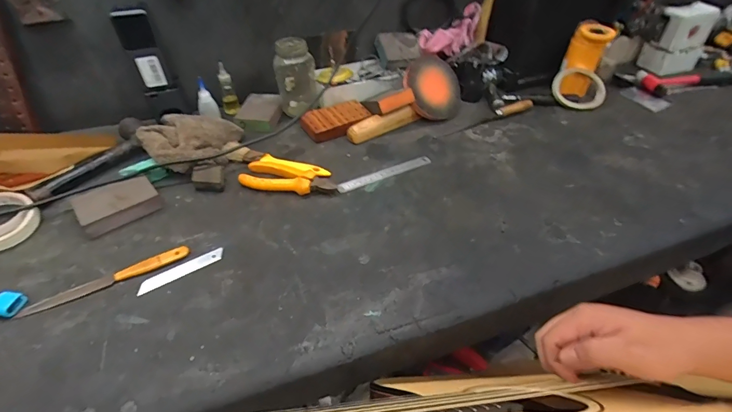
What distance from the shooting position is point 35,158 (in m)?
0.595

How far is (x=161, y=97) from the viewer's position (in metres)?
0.688

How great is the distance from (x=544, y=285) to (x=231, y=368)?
1.211ft

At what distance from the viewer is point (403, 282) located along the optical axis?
47.2cm

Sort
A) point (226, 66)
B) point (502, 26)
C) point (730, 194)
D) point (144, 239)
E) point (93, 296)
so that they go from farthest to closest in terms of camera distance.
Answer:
point (502, 26) > point (226, 66) > point (730, 194) > point (144, 239) > point (93, 296)

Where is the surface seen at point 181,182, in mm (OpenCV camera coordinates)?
(-289, -36, 604)

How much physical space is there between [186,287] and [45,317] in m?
0.150

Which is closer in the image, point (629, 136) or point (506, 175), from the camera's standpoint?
point (506, 175)

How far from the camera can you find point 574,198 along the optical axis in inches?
23.08

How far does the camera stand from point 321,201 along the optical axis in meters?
0.574

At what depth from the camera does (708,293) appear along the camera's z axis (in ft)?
2.936

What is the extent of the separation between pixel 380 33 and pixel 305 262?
52.9 cm

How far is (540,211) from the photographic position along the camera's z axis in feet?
1.866

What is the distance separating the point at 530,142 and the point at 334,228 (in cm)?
39.7

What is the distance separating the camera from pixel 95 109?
714mm

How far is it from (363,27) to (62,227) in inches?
24.32

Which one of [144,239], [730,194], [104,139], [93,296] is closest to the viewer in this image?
[93,296]

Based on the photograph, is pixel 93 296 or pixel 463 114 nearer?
pixel 93 296

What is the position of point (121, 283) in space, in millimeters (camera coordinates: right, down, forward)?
(-296, 94, 468)

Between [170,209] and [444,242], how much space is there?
0.400m

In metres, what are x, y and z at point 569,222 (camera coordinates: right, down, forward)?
(0.289, 0.024, 0.547)

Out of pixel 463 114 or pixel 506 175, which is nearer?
pixel 506 175

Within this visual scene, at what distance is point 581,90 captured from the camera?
2.586ft
